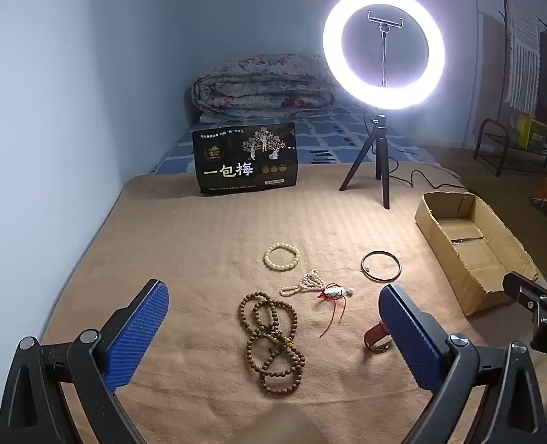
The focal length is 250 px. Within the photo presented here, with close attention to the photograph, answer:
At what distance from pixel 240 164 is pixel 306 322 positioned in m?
0.38

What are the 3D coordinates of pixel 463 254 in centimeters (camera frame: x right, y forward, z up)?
(35.6, 37.8, -6.5)

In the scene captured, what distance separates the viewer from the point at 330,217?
1.642 ft

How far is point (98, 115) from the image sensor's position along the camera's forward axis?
466 millimetres

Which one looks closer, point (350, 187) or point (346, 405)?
point (346, 405)

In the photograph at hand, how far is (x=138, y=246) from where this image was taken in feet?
1.45

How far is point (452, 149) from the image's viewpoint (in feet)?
5.65

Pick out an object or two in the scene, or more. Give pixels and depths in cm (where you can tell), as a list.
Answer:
- long brown bead strand (272, 343)
- tan blanket (196, 248): 44.0 cm
- folded quilt (262, 87): 108.5 cm
- cream bead bracelet (281, 256)
- thin dark bangle (380, 265)
- black printed bag (245, 159): 55.9 cm

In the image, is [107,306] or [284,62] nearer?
[107,306]

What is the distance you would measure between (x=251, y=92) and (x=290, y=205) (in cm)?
81.0

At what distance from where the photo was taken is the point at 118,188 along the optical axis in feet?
1.91

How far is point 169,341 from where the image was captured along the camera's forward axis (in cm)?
29.3

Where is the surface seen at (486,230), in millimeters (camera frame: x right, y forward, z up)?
(450, 399, -25)

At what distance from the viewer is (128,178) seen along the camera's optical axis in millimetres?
633

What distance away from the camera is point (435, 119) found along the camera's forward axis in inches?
64.37

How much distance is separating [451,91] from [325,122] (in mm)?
1383

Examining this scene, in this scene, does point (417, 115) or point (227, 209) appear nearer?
point (227, 209)

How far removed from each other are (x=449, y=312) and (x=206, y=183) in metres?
0.54
